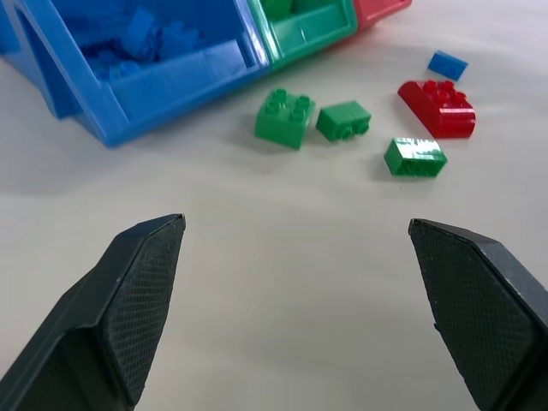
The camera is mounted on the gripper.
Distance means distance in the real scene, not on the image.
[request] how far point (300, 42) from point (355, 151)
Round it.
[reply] Approximately 0.09 m.
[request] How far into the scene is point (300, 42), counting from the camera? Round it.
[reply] Approximately 0.24 m.
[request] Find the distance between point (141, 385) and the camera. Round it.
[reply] Approximately 0.07 m.
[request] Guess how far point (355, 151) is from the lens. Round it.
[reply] Approximately 0.22 m.
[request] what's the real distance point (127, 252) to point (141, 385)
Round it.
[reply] Approximately 0.03 m.
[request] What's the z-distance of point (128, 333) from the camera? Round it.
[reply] Approximately 0.06 m.
